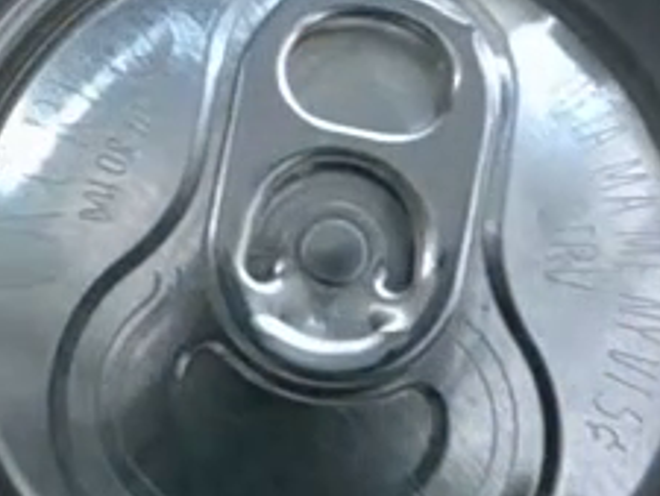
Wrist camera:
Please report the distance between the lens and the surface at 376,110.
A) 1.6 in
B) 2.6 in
B) 2.6 in

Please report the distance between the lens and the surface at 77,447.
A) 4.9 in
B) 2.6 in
B) 2.6 in

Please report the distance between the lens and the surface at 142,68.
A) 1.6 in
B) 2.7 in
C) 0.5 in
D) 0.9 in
B) 2.7 in

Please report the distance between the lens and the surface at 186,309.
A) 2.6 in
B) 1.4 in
A) 2.6 in

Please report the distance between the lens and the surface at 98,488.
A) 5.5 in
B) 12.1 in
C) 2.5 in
C) 2.5 in

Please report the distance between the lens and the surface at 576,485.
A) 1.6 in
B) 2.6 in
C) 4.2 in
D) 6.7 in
B) 2.6 in

